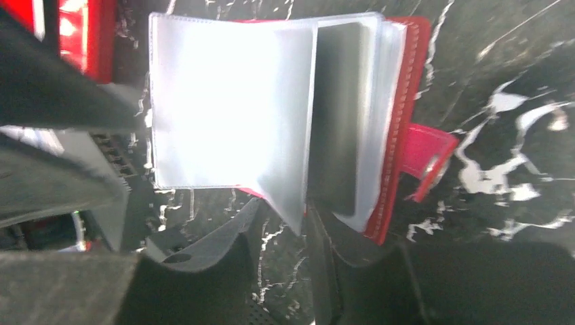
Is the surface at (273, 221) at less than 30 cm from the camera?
Yes
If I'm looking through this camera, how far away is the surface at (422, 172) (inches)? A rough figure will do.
Somewhere near 5 in.
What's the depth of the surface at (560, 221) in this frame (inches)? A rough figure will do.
I'd estimate 4 in.
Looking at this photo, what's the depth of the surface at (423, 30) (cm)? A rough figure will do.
Roughly 12 cm.
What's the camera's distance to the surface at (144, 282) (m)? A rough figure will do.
Around 0.03 m.
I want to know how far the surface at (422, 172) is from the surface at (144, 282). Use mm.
Straight line: 115 mm.
